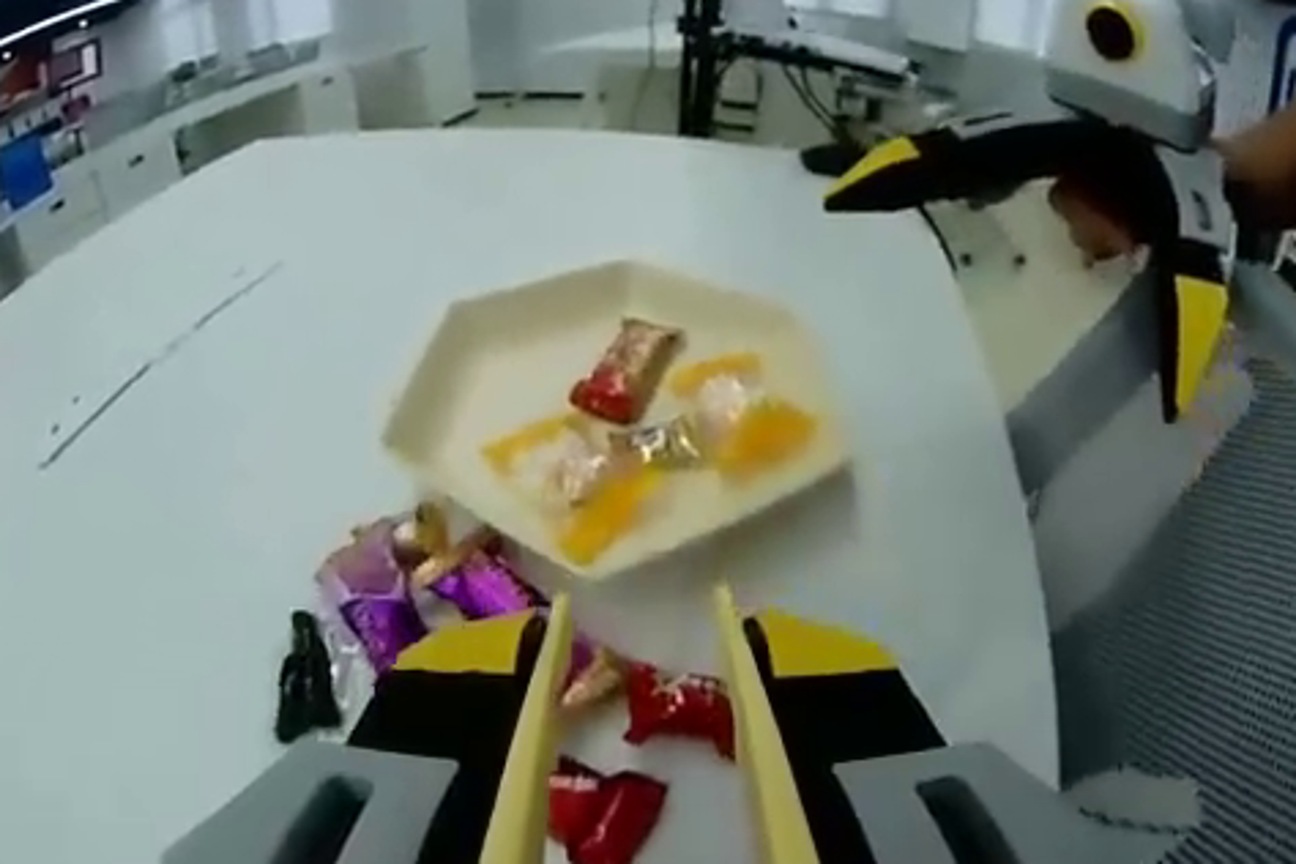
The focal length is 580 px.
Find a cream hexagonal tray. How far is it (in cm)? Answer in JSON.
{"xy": [504, 354], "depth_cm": 32.7}
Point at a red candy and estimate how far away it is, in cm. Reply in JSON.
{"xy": [668, 706], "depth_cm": 16.2}
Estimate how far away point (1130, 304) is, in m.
0.22
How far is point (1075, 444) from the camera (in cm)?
24.8
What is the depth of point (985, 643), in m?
0.18
